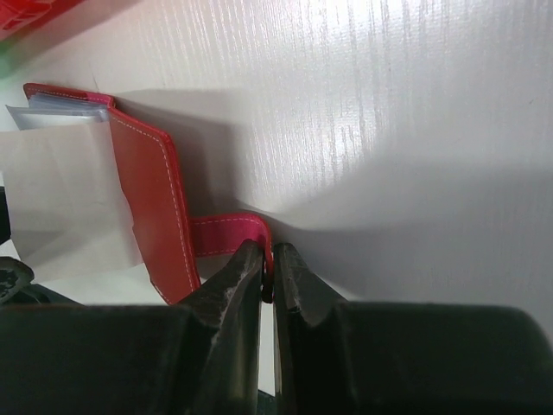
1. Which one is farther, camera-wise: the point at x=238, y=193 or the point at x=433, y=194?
the point at x=238, y=193
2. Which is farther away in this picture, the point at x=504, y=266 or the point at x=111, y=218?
the point at x=111, y=218
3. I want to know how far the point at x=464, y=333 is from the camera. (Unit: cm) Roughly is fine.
3 centimeters
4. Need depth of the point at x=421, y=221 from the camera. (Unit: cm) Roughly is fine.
11 centimeters
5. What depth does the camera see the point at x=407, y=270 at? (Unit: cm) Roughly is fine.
12 centimeters
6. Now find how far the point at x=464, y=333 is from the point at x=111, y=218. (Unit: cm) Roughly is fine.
19 centimeters
